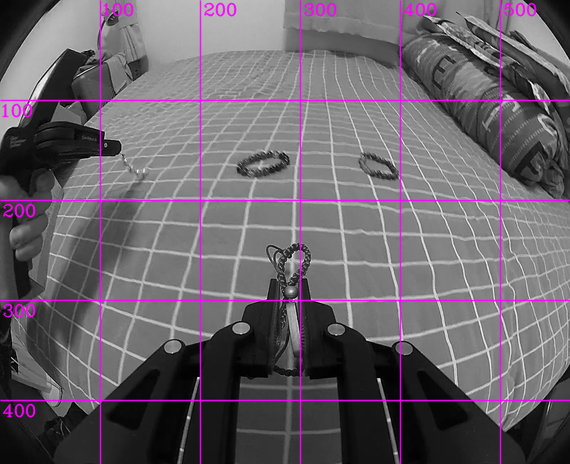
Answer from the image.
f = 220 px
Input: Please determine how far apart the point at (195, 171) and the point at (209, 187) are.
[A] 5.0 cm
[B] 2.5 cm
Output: A
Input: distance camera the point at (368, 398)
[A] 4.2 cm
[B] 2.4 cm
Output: A
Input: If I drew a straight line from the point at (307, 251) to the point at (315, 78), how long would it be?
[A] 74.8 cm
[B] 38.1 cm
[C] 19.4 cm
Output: A
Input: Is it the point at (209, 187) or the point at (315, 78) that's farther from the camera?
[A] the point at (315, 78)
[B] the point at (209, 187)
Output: A
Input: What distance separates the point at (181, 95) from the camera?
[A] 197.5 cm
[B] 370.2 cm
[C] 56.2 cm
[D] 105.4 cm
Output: C
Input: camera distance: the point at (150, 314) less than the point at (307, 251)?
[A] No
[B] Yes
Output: A
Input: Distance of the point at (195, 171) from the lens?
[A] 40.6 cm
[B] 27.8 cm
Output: B
